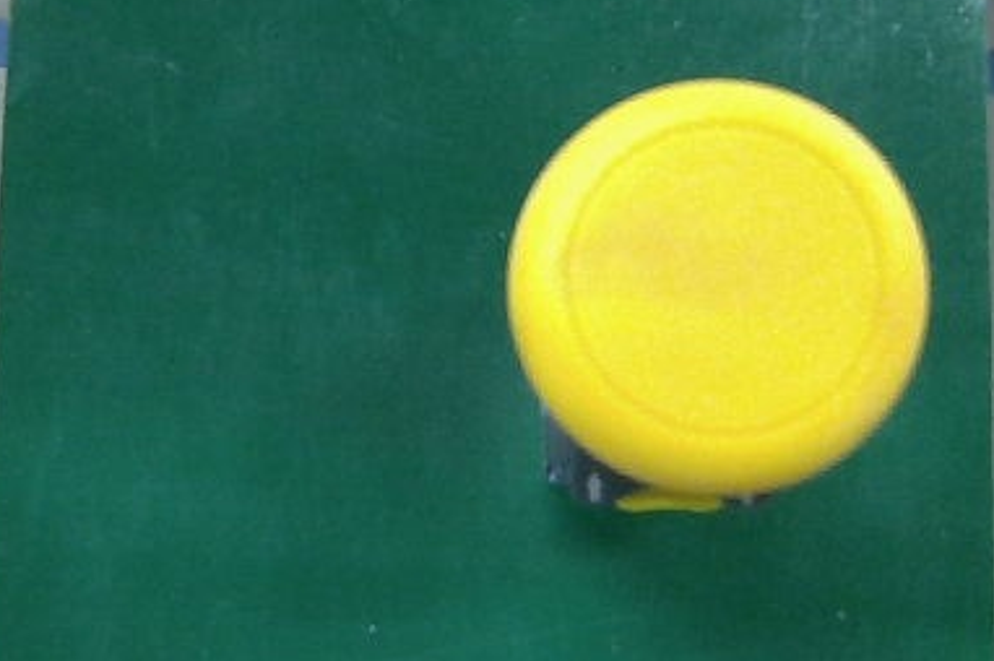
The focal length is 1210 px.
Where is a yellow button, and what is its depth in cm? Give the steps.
Position in the image: (716, 282)
Edges: (630, 97), (806, 478)
Size in the image = √((806 − 630)² + (478 − 97)²) = 420 px
Real size ≈ 4.5 cm
Depth = focal length × real size / size in the image = 1210 × 4.5 / 420 = 13.0 cm
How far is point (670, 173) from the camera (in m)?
0.13
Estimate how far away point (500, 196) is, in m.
0.18
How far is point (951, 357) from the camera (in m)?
0.18
